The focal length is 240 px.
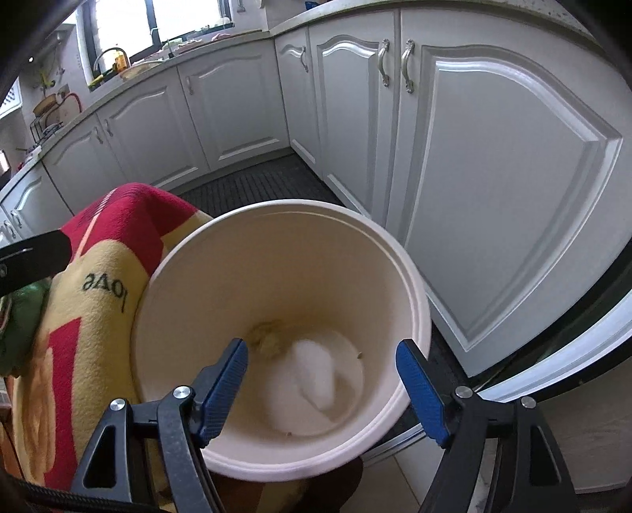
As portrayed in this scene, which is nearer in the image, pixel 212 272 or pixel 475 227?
pixel 212 272

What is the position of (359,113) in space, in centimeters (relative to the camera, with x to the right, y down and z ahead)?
(10.3, -41.7, 50.0)

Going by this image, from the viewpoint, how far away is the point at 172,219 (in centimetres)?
29.9

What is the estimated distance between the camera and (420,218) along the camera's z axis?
47.6 cm

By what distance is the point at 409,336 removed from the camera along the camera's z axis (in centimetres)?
17.7

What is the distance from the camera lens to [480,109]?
21.3cm

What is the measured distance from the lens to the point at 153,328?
197 mm

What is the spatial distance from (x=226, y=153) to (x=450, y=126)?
45.75 inches

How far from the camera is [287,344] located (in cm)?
39.5

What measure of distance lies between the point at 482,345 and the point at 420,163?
0.381m

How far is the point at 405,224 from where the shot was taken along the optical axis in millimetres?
540

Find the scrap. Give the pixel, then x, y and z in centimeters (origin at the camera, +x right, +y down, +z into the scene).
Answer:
(268, 335), at (-8.3, 9.2, 40.0)

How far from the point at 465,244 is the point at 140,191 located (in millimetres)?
506

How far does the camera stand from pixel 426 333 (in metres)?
0.159

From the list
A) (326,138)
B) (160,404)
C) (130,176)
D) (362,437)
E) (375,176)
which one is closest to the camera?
(160,404)

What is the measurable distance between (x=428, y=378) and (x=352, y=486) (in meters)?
0.501

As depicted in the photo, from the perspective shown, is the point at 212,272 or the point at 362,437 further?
the point at 212,272

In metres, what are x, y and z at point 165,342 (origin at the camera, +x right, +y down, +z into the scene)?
(-0.157, 0.063, 0.210)
